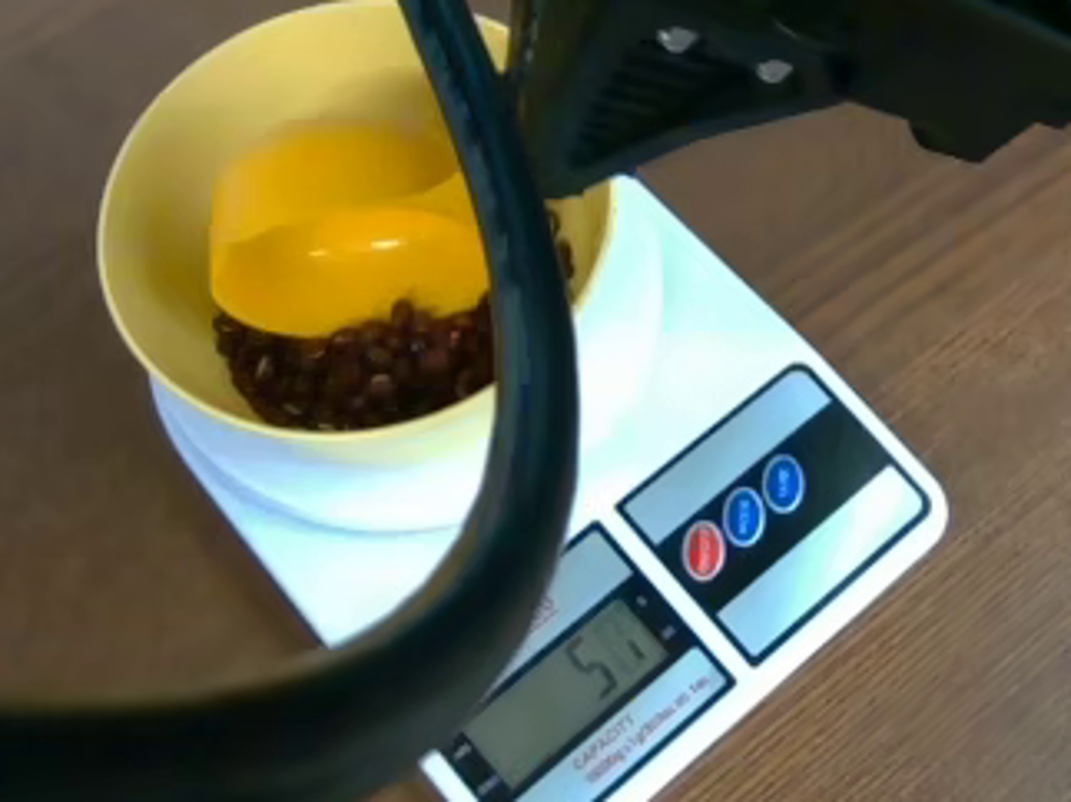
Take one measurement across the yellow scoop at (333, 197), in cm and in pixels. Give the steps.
Actual size ≈ 4.4 cm
Edges: (319, 124), (357, 319)
Apparent size = √((357 − 319)² + (319 − 124)²) = 199 px
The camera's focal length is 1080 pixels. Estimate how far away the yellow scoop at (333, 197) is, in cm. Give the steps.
Depth = focal length × actual size ÷ apparent size = 1080 × 4.4 ÷ 199 = 23.9 cm
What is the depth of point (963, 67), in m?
0.150
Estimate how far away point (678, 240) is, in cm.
31.5
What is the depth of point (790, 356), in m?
0.302
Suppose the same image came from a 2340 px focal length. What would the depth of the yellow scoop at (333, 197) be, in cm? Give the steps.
Depth = focal length × actual size ÷ apparent size = 2340 × 4.4 ÷ 199 = 51.7 cm
